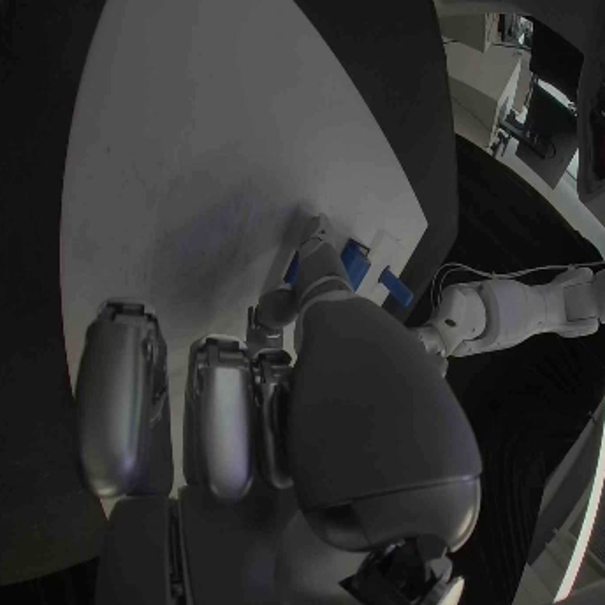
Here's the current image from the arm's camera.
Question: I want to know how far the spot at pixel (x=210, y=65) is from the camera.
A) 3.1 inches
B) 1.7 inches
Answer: A)

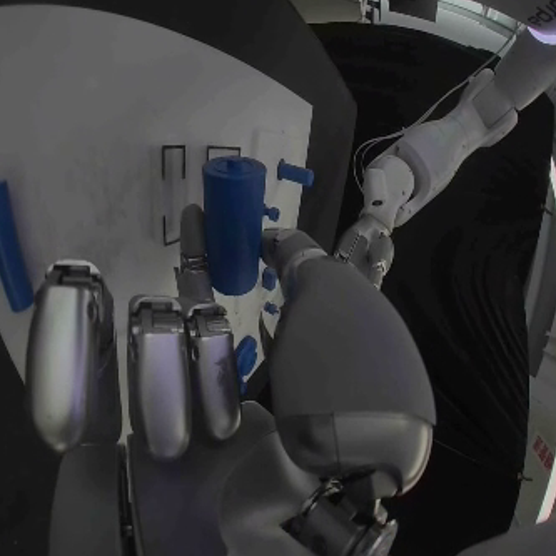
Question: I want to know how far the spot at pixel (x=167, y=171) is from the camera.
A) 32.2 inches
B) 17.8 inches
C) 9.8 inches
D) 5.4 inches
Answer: D)

